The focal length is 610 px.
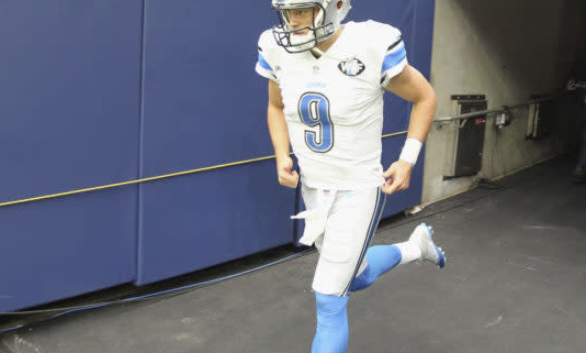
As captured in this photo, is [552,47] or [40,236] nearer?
[40,236]

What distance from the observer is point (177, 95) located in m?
3.93

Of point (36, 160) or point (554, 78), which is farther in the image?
point (554, 78)

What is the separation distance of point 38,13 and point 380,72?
6.09 feet

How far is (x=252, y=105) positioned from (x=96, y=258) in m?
1.46

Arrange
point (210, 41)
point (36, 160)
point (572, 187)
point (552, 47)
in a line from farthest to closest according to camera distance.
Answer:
point (552, 47) → point (572, 187) → point (210, 41) → point (36, 160)

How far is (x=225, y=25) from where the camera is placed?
4.09 metres

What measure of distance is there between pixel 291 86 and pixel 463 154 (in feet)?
14.9

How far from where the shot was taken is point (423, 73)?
582 cm

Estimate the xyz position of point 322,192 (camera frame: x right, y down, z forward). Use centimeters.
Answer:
(13, 7, 273)

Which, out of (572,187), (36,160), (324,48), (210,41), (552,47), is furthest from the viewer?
(552,47)

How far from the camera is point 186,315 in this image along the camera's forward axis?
12.7 ft

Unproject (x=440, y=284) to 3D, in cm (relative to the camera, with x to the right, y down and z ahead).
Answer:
(106, 77, 433)

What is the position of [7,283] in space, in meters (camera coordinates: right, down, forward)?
(-1.52, 0.57, 3.43)

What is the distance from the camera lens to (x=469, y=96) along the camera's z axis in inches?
264

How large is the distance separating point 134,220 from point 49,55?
111 centimetres

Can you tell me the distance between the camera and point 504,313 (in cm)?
385

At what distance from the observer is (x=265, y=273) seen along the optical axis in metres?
4.54

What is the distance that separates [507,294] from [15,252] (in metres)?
3.09

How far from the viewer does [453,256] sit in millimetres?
4880

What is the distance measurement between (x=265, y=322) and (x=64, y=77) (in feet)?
5.92

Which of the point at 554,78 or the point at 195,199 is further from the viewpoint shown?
the point at 554,78

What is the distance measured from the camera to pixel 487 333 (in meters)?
3.59
